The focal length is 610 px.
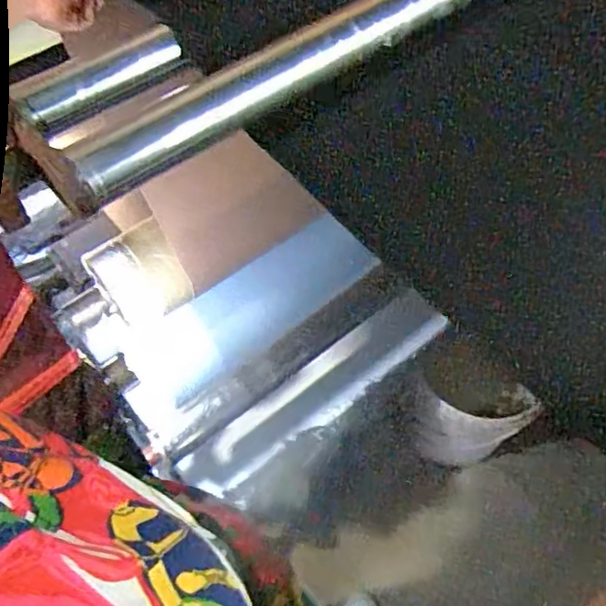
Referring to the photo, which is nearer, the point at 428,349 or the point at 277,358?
the point at 277,358

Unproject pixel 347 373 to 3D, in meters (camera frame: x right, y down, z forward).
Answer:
(0.080, 0.126, 1.097)

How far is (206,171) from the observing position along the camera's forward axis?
93.5cm

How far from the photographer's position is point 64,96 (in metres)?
0.49

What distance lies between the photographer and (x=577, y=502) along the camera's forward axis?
1311mm

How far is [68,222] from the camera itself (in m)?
1.17

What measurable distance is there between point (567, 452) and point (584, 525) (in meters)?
0.15

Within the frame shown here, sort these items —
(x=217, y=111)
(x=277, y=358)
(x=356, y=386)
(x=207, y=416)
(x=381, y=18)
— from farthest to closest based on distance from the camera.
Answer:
(x=356, y=386)
(x=277, y=358)
(x=207, y=416)
(x=381, y=18)
(x=217, y=111)

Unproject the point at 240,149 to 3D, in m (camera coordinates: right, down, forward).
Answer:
(-0.094, -0.230, 0.914)

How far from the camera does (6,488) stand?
0.905 feet

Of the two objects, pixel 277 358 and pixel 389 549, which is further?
pixel 389 549

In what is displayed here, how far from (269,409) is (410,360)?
27.0 centimetres

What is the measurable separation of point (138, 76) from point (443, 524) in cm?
122.3

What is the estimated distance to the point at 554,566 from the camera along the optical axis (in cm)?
129.0

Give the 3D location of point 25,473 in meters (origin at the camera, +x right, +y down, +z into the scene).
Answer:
(-0.131, 0.080, 0.288)

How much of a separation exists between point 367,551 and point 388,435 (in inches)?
17.67

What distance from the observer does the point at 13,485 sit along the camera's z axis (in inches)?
11.00

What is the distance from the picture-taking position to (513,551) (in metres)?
1.33

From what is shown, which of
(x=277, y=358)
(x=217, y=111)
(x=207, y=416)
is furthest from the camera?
(x=277, y=358)

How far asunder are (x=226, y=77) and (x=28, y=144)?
0.16 m

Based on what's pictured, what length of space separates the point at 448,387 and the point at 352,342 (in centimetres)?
22.3

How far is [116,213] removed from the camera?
1.07 meters

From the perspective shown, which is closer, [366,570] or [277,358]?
[277,358]
